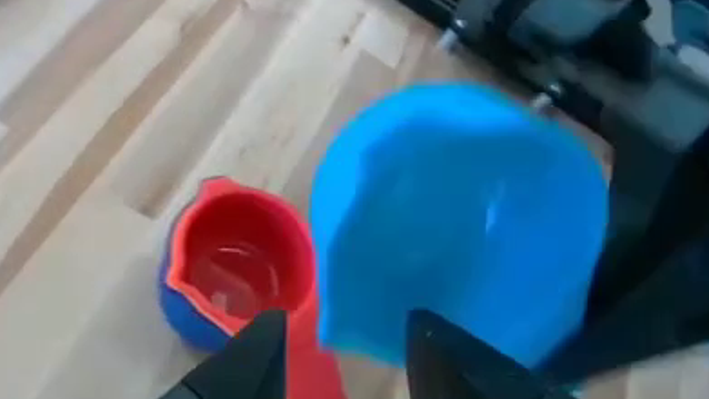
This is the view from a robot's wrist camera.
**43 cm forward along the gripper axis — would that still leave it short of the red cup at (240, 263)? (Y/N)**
N.

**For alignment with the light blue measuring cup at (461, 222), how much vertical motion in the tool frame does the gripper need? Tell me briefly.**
Nudge it 1.0 cm up.

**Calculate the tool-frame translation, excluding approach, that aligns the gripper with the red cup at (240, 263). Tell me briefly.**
You'd move 4.7 cm to the left and 7.7 cm down.

